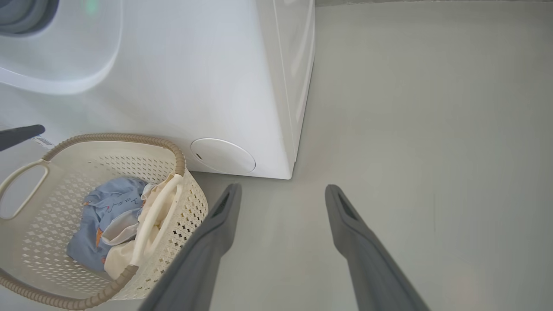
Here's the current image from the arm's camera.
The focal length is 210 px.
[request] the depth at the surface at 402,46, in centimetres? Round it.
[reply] ~56 cm.
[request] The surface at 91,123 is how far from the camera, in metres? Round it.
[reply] ~0.33 m.
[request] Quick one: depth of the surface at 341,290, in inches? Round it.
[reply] ~11 in.
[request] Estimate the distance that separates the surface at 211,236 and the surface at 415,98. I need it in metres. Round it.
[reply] ~0.51 m.
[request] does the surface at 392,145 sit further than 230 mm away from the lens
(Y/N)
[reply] Y.
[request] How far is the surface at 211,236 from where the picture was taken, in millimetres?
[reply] ~72 mm.
